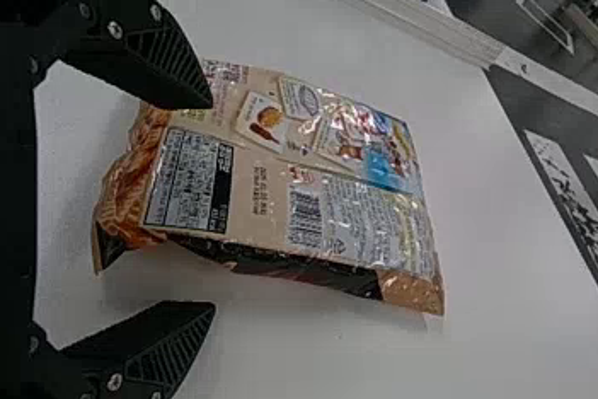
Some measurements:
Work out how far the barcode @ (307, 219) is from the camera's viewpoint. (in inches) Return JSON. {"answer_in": 8.1}
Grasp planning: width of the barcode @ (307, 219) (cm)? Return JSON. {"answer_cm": 1.8}
